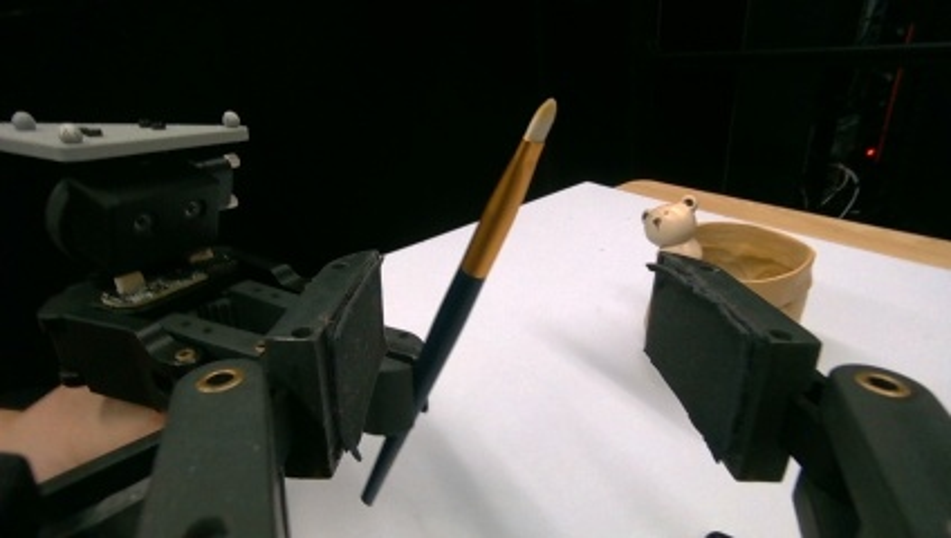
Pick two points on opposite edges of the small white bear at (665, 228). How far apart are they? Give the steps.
Real size ≈ 2.7 cm
Opposite edges: (645, 230), (696, 226)
Size in the image = √((696 - 645)² + (230 - 226)²) = 51 px
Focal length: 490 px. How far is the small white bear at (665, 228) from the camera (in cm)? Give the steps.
Distance from the camera = focal length · real size / size in the image = 490 · 2.7 / 51 = 25.9 cm
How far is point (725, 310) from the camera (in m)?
0.08
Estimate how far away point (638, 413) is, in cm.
27.3
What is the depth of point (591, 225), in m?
0.52
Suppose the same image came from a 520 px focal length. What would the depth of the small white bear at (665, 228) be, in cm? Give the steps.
Distance from the camera = focal length · real size / size in the image = 520 · 2.7 / 51 = 27.5 cm
